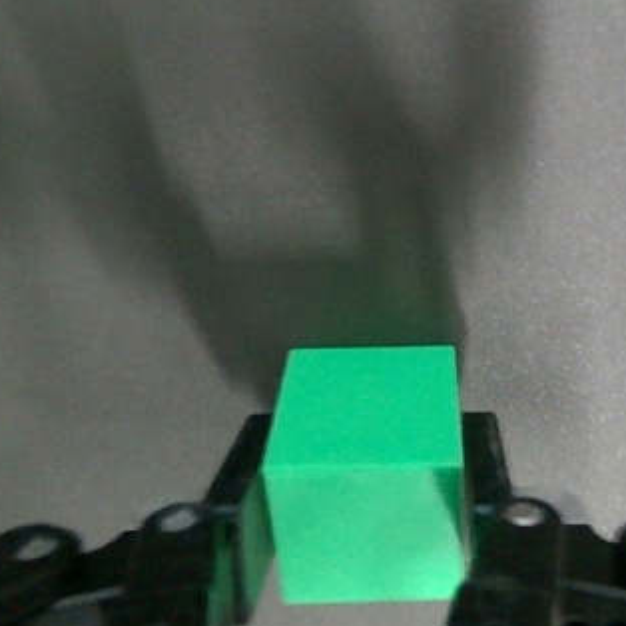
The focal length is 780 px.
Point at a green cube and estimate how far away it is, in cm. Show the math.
Pixel: (361, 461)
Endpoints: (360, 348), (369, 603)
Apparent size = √((369 − 360)² + (603 − 348)²) = 255 px
Real size ≈ 4.7 cm
Depth = focal length × real size ÷ apparent size = 780 × 4.7 ÷ 255 = 14.4 cm
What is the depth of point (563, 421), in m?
0.170
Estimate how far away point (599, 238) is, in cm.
15.0
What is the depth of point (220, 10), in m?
0.131
